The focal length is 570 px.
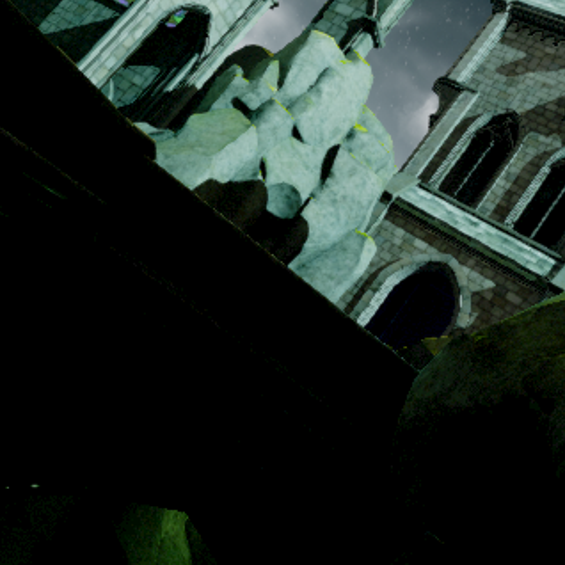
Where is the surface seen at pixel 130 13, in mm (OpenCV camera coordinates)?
(-4401, -7992, 16790)

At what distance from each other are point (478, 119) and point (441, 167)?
97.0 inches

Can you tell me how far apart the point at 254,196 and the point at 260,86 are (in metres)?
3.10

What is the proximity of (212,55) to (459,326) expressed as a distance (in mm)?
12318

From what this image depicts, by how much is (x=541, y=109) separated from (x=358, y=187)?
29.7 feet

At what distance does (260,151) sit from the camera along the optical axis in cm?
1565

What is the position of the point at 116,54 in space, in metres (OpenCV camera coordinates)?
(-4.85, -6.84, 17.02)

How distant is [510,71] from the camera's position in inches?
835

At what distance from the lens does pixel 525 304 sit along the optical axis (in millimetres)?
17572

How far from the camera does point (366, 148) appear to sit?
17478mm

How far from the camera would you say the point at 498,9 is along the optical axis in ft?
71.6

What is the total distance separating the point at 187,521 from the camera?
372 inches

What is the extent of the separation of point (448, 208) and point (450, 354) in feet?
53.7

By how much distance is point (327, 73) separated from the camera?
53.4ft

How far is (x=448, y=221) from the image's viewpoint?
19.2 m

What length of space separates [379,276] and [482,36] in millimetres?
11030

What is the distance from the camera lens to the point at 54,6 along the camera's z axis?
2330 cm

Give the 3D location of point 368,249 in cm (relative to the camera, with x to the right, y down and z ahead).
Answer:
(274, -108, 1742)
